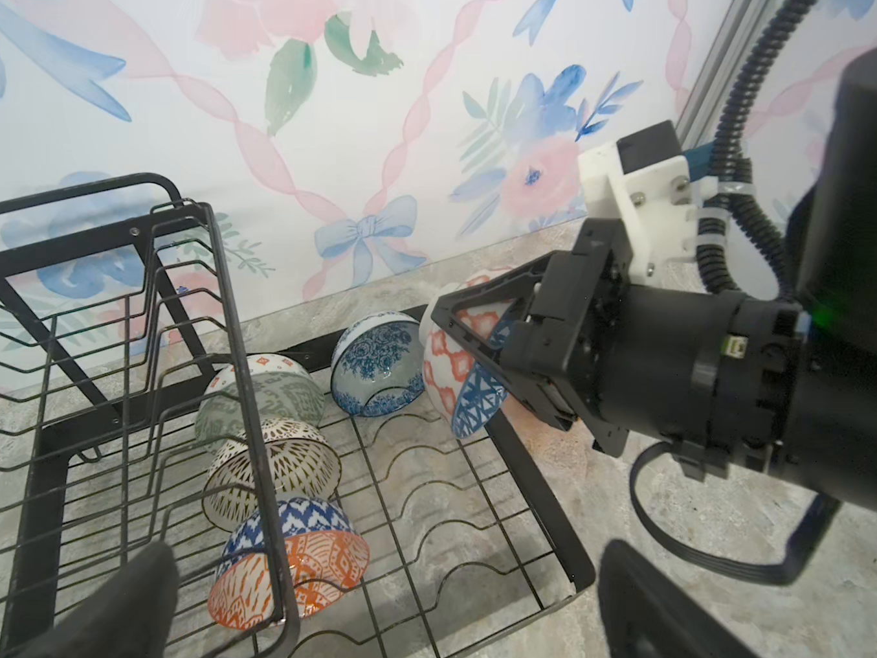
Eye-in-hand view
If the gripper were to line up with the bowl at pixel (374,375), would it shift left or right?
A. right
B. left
B
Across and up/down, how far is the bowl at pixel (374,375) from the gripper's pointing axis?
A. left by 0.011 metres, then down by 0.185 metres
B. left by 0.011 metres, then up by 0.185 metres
A
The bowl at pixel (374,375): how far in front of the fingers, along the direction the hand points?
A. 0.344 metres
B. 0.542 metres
A
